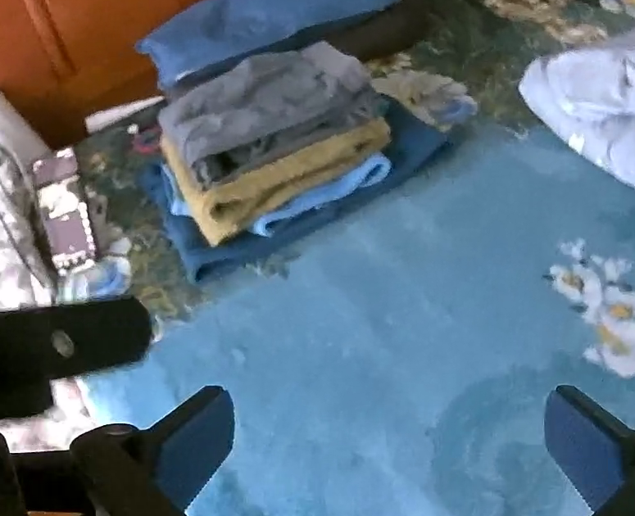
Q1. Say whether the spot at <140, 258> is located less than 20 inches from the camera that shot this.
A1. nope

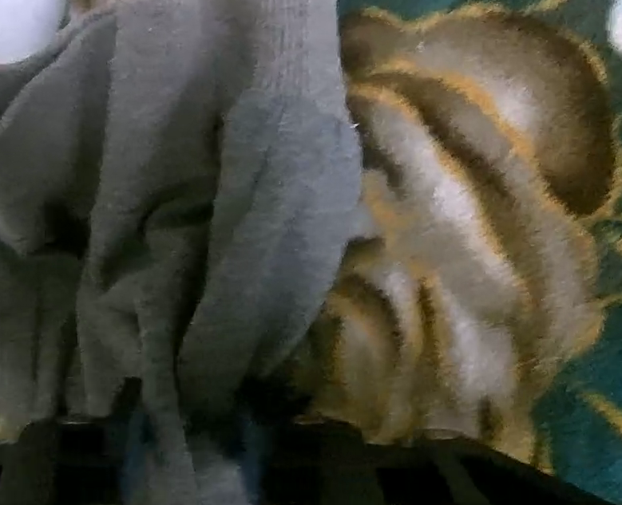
Q2. Say whether the spot at <533, 65> is located less than 2.4 inches from the camera that shot this.
A2. nope

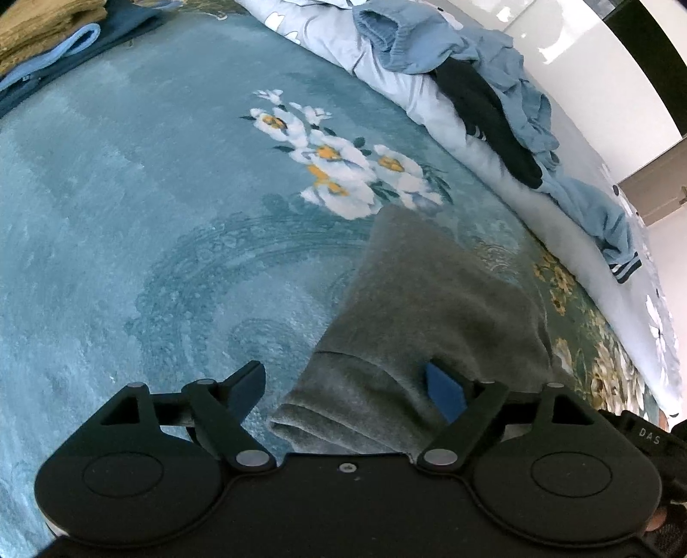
Q3. Say whether the spot at <578, 74> is located less than 20 inches from the camera that shot this.
A3. nope

